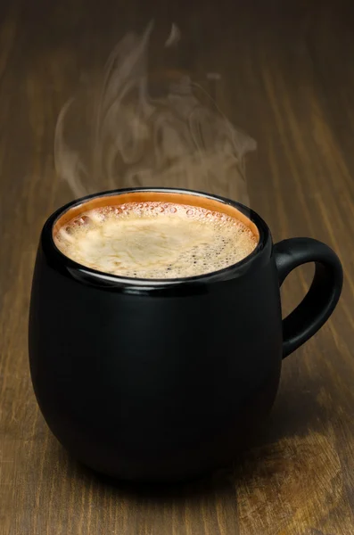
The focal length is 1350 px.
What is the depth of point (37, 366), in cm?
51.8
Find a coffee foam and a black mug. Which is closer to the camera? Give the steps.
Coffee foam: at (156, 241), depth ≈ 54.5 cm
Black mug: at (166, 349), depth ≈ 49.2 cm
Depths: 49.2 < 54.5
Answer: black mug
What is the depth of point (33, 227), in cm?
77.6
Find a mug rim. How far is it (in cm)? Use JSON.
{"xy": [146, 281], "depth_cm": 48.7}
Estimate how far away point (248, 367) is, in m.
0.506
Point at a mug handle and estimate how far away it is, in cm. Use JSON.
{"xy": [316, 290], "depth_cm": 56.6}
